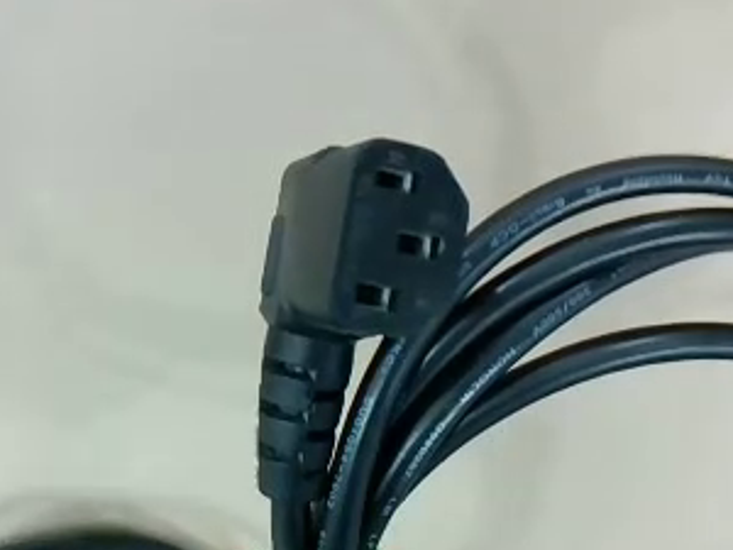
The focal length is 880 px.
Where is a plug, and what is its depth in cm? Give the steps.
Location: (372, 213)
Opposite edges: (349, 339), (384, 139)
Apparent span = √((384 − 349)² + (339 − 139)²) = 203 px
Real span ≈ 2.6 cm
Distance from the camera = focal length × real span / apparent span = 880 × 2.6 / 203 = 11.3 cm
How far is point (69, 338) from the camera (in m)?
0.28
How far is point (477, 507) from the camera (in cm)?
29.1
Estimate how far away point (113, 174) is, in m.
0.26
